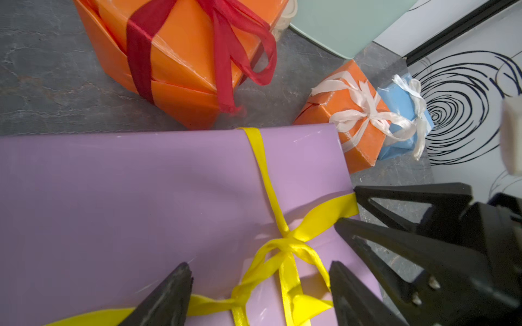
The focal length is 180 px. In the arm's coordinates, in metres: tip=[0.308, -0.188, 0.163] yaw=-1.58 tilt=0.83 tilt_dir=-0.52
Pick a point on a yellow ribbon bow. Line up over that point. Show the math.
Yellow ribbon bow: at (284, 245)
Going straight down, the gripper lands at: (242, 258)
Gap right in the image ≈ 0.027 m
Gap up in the image ≈ 0.007 m
Image right, in the arm's axes = (cos(yaw), sin(yaw)) = (cos(-1.58), sin(-1.58)) = (-0.009, -1.000)
Image up, in the arm's axes = (-sin(yaw), cos(yaw)) = (1.000, -0.009)
Move = gap right × image right + gap up × image up = 0.027 × (-0.009, -1.000) + 0.007 × (1.000, -0.009) = (0.007, -0.027) m
Goal = tip + move = (0.308, -0.188) + (0.007, -0.027) = (0.315, -0.215) m
Distance to move = √(0.007² + (-0.027)²) = 0.028 m
Lined up before moving (within 0.02 m)? 0.028 ≥ 0.02, so no
